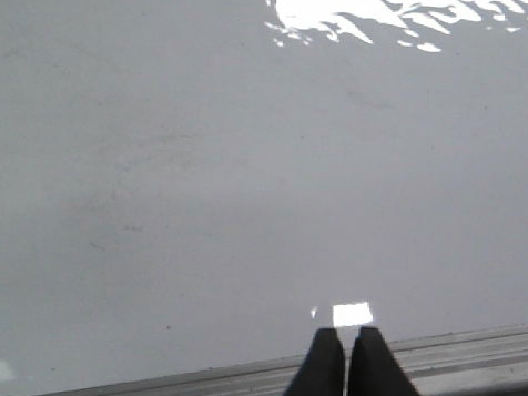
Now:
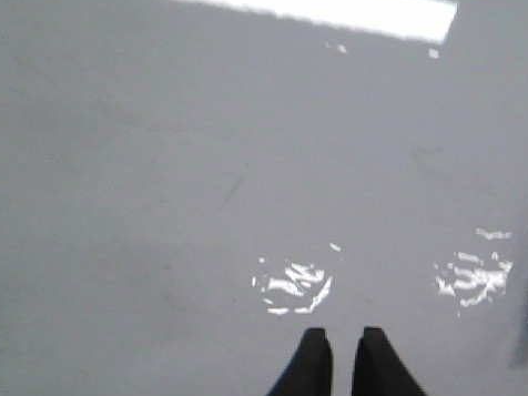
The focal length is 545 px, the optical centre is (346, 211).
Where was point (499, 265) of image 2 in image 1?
out of view
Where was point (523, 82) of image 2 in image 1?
out of view
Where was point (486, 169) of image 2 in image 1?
out of view
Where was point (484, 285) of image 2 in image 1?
out of view
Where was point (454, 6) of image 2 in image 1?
out of view
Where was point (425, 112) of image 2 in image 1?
out of view
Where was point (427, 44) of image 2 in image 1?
out of view
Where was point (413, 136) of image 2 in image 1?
out of view
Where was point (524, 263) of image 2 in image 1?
out of view
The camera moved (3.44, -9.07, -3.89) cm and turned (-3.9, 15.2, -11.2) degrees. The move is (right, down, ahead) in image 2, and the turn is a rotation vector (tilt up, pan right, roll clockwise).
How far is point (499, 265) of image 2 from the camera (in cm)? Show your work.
Same point in image 1: out of view, so can't triangulate
Estimated depth ~ 27.9 cm
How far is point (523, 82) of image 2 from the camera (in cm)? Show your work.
Same point in image 1: out of view, so can't triangulate
Estimated depth ~ 29.1 cm
